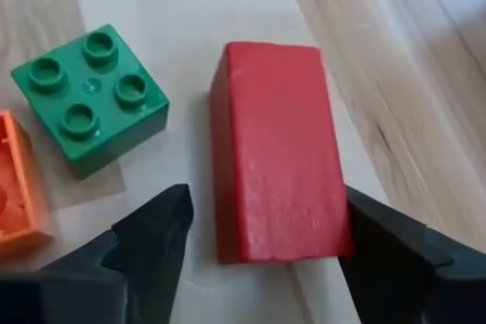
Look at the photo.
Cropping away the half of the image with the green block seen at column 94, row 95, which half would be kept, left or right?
right

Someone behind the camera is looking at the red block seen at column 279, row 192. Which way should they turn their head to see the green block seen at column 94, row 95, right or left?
left

